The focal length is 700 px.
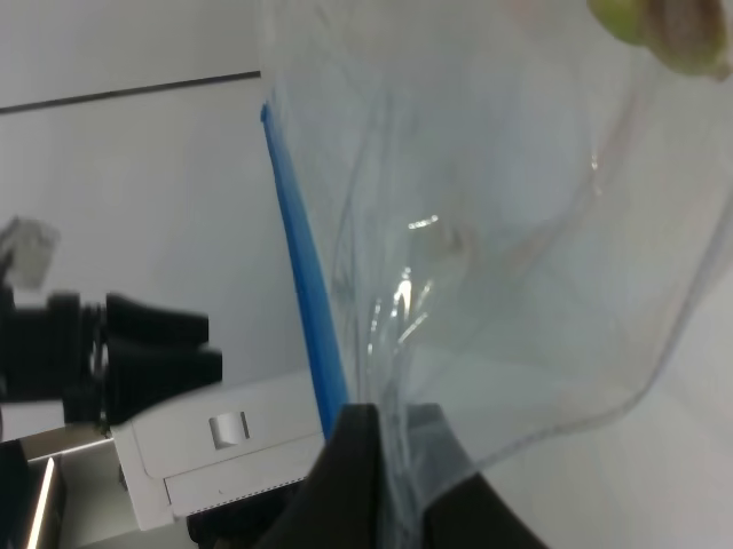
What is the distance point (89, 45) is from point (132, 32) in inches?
1.10

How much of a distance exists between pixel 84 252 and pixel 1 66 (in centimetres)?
14.0

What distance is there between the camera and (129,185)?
0.51m

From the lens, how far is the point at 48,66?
45.4 cm

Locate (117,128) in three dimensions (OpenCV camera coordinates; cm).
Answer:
(-17.4, -10.2, 48.6)

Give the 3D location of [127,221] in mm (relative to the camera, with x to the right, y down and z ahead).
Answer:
(-179, -40, 520)

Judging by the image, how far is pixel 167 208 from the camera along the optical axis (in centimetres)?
52.4

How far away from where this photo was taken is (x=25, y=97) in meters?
0.46

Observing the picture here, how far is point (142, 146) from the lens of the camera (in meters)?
0.50

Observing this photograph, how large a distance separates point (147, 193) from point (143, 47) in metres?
0.10

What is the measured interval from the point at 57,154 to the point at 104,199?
0.142 feet

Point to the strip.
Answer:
(304, 276)

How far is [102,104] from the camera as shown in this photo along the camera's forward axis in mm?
476

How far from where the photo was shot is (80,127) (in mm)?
480

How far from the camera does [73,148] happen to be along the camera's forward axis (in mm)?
485
